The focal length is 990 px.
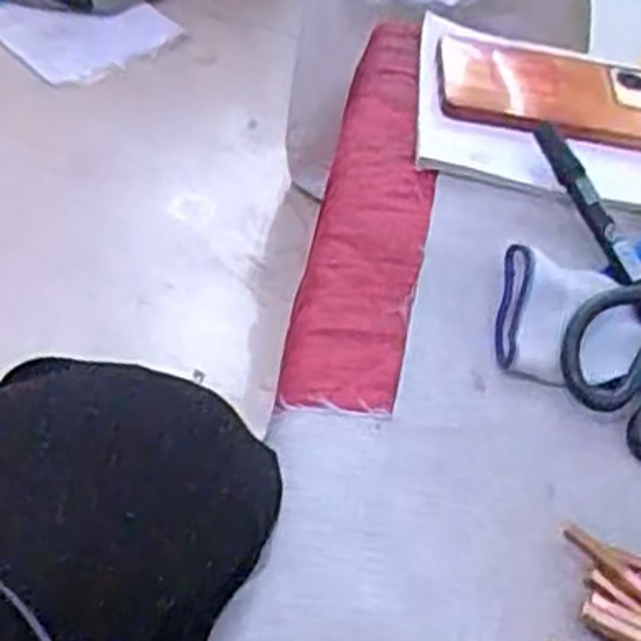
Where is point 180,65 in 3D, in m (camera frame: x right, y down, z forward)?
(-0.180, -0.329, 1.329)

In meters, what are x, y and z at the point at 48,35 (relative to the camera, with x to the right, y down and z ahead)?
(-0.320, -0.336, 1.230)

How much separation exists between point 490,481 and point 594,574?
5.9cm

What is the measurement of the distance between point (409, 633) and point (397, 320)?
162 mm

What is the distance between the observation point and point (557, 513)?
0.42 meters

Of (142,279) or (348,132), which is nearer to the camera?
(348,132)

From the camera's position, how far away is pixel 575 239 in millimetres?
514

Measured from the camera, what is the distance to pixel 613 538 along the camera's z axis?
41.4 cm

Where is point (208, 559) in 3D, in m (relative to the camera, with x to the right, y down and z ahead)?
(-0.048, 0.102, 0.424)

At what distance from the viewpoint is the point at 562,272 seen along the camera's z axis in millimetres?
494

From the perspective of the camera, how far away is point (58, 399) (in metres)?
0.39

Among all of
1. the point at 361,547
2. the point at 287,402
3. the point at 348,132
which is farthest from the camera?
the point at 348,132

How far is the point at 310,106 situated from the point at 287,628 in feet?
3.40

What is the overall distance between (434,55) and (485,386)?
0.813 feet

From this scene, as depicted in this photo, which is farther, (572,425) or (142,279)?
(142,279)

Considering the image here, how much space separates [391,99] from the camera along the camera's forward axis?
0.60 meters

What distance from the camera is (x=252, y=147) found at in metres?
1.27

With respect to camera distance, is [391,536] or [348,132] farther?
[348,132]

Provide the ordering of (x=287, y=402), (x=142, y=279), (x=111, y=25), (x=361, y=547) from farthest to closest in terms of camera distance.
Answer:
(x=111, y=25) > (x=142, y=279) > (x=287, y=402) > (x=361, y=547)

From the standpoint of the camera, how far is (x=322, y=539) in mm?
389

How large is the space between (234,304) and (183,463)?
68.1cm

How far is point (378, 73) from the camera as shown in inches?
23.97

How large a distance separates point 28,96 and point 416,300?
0.85m
